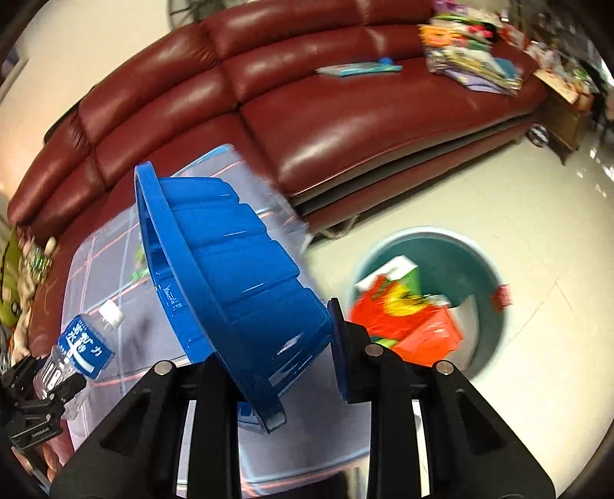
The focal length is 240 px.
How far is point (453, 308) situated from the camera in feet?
1.17

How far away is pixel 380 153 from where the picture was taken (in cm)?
54.5

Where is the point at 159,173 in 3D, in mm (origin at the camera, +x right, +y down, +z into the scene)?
(-474, -242, 644)

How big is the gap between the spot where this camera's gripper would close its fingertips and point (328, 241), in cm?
74.0

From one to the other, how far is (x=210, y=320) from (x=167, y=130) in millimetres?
1008

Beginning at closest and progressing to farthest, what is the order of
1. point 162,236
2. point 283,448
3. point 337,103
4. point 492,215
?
point 162,236 < point 283,448 < point 337,103 < point 492,215

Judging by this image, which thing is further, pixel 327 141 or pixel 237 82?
pixel 237 82

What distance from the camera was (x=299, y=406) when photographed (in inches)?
7.13

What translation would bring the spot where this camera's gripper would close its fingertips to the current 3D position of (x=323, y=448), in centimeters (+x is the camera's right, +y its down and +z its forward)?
(1.6, 14.4, 2.4)

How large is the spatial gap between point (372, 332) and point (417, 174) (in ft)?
1.98

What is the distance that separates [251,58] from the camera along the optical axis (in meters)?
0.73

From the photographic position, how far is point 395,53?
81.8cm

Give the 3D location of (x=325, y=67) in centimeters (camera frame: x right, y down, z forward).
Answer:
(9.0, -76.1, 78.7)

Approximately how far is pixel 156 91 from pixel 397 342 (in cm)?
117.5

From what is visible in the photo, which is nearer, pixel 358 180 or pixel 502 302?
pixel 502 302

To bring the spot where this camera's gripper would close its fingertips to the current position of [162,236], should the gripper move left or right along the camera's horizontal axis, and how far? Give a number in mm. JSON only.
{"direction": "left", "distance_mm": 55}

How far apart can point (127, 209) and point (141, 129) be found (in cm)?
56.7

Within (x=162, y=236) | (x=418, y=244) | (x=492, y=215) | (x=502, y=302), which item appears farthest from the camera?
(x=492, y=215)

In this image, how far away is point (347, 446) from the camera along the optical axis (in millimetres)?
150

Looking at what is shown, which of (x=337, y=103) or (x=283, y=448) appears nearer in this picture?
(x=283, y=448)

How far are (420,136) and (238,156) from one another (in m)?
0.49

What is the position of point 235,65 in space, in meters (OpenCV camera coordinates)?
(-0.286, -0.758, 0.736)

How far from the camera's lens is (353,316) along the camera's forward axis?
0.26 m

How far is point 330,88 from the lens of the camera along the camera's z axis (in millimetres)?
656

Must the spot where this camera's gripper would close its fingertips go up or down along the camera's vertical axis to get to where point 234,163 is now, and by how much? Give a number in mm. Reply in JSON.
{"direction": "up", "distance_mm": 195}

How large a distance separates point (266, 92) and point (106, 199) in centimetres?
83.7

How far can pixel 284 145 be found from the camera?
0.54 metres
